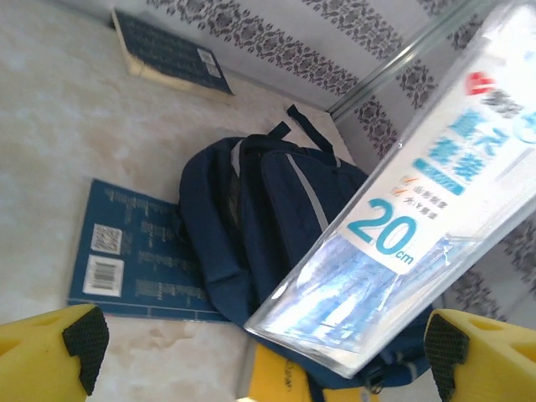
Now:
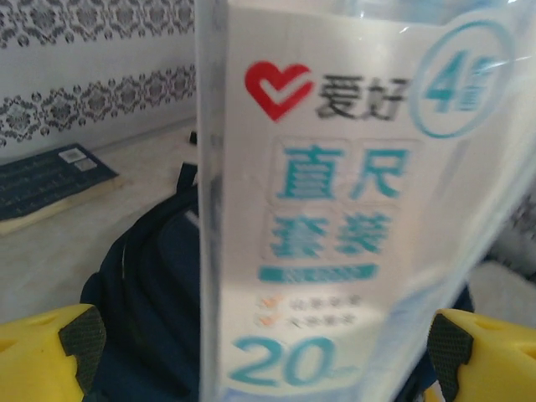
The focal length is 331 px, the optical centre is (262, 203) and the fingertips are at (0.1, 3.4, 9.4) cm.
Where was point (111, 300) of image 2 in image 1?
[221, 174]
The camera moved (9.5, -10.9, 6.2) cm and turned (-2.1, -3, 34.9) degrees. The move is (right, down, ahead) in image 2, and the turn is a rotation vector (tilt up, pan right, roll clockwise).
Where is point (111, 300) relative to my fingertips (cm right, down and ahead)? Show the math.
Same point in image 1: (221, 174)
Lens distortion: small
With the camera's turn undone = (221, 174) rotated by (2.1, 3, -34.9) degrees = (225, 186)
Shift in x = 225 − 111 = 114 px
Pixels from centre = 225 − 262 = -37 px
Depth = (focal length × move right − pixels from centre × move ahead) / shift = (331 × 9.5 − (-37) × 6.2) / 114 = (3144.5 − (-229.4)) / 114 = 3373.9 / 114 = 29.6 cm
Right of the camera = (x − centre x) × depth / focal length = (111 − 262) × 29.6 / 331 = -13.5 cm
Down from the camera = (y − centre y) × depth / focal length = (300 − 203) × 29.6 / 331 = 8.7 cm
Offset = (right, down, depth) − fingertips = (-13.5, 8.7, 29.6) − (0.1, 3.4, 9.4) = (-13.6, 5.3, 20.2) cm
Between the fingers? no
